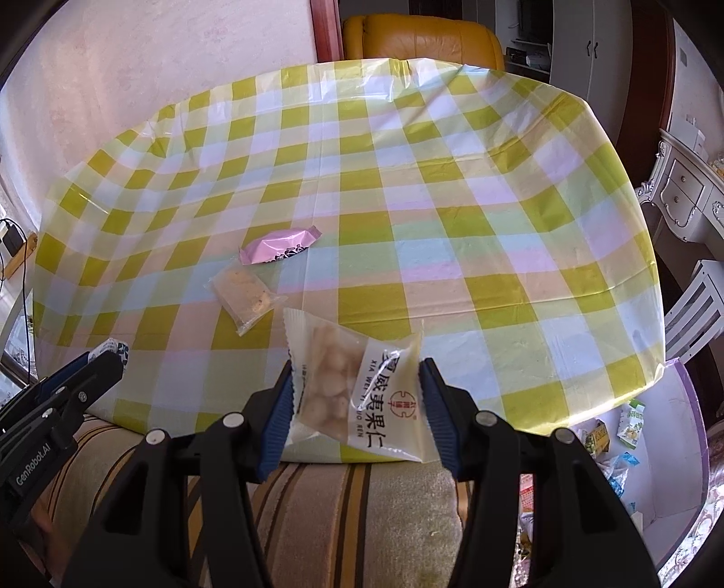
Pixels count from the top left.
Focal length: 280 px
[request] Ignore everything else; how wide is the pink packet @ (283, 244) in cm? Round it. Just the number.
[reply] 3
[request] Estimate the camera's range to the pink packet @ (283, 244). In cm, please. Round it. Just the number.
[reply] 26
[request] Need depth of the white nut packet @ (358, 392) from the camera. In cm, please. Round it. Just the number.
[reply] 11
